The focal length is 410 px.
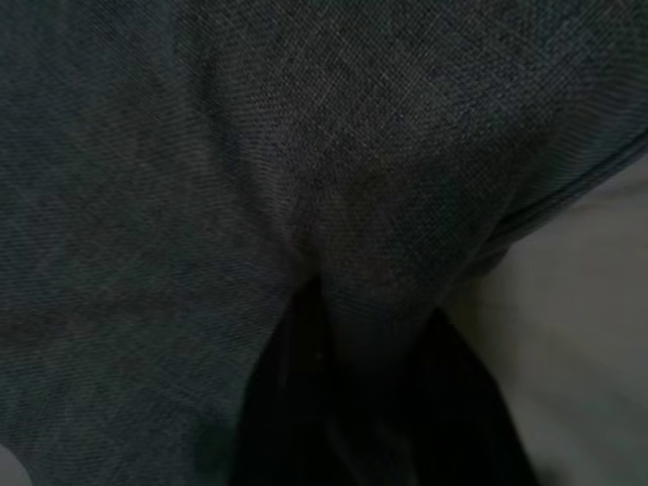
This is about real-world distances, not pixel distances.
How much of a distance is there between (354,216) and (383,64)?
26mm

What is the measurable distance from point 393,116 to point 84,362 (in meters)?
0.09

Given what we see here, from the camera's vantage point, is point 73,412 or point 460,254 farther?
point 73,412

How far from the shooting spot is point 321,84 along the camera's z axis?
7.2 cm

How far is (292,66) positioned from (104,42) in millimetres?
40

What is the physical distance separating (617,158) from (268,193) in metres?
0.07

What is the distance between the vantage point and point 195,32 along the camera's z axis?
0.248ft

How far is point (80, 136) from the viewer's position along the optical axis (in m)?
0.09

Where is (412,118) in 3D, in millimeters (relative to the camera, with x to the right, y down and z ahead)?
(14, -19, 68)

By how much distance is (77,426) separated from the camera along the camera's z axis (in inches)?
3.92

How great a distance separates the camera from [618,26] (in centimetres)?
6.2

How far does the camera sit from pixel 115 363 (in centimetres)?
10.0

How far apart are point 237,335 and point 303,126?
5.3cm

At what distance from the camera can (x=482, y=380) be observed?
0.223 feet

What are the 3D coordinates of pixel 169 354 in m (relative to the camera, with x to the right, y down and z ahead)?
(-0.037, 0.028, 0.099)

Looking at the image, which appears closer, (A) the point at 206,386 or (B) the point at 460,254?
(B) the point at 460,254

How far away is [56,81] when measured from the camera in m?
0.09

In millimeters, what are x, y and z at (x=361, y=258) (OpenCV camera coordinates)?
(6, 4, 70)

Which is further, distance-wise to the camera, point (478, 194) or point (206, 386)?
point (206, 386)

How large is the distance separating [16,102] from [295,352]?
8.2cm

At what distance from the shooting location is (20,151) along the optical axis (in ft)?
0.30
